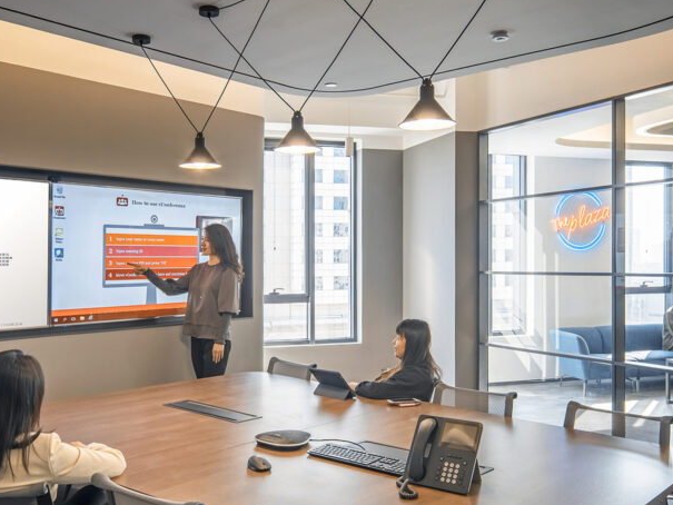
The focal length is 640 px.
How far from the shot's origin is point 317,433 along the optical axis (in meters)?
2.73

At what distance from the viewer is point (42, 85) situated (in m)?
4.27

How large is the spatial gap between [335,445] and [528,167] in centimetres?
440

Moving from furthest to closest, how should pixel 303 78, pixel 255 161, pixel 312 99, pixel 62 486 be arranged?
pixel 312 99 → pixel 255 161 → pixel 303 78 → pixel 62 486

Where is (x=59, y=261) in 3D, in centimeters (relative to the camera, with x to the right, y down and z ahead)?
(-194, 7, 438)

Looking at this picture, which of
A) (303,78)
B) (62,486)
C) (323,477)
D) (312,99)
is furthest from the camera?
(312,99)

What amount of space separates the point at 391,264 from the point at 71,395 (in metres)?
4.18

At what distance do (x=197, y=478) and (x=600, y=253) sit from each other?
4395 mm

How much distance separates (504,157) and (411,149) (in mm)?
1384

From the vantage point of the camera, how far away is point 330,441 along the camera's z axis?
8.52 feet

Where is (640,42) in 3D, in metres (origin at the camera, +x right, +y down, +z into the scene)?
(2.33, -1.61, 5.04)

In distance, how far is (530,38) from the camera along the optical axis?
3.82 m

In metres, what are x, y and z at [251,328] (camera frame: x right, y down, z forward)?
(-0.77, 0.69, 5.68)

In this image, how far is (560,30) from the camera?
3743mm

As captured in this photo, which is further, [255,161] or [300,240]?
[300,240]

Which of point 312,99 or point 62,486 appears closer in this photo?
point 62,486

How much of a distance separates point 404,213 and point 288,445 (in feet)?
17.8

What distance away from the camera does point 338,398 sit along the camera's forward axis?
11.2 ft

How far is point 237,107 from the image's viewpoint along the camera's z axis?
5648mm

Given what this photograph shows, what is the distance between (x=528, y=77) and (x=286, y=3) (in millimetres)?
3427

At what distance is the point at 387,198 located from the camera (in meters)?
7.66

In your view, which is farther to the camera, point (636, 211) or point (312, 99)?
point (312, 99)

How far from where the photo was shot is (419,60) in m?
4.18
